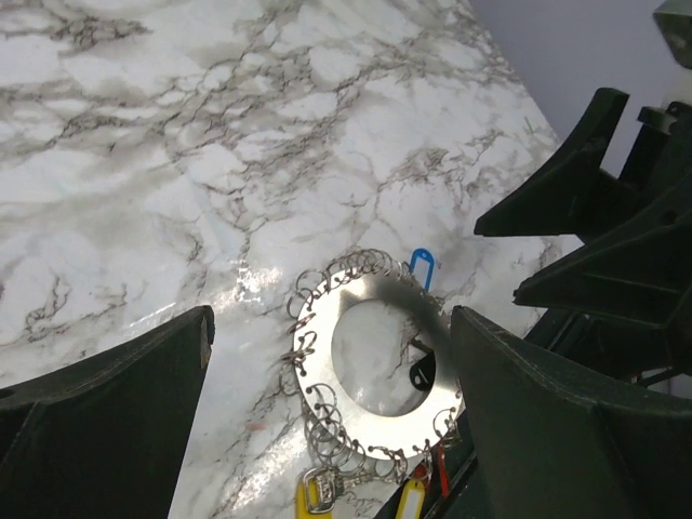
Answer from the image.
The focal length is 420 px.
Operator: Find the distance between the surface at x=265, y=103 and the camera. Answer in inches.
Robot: 13.9
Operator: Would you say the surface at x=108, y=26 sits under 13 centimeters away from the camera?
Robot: No.
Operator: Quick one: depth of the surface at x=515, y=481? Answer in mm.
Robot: 95
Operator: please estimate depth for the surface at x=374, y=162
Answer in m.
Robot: 0.399
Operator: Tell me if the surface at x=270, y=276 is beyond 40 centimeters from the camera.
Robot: No.
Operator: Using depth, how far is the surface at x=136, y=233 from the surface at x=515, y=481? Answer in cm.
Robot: 24.0
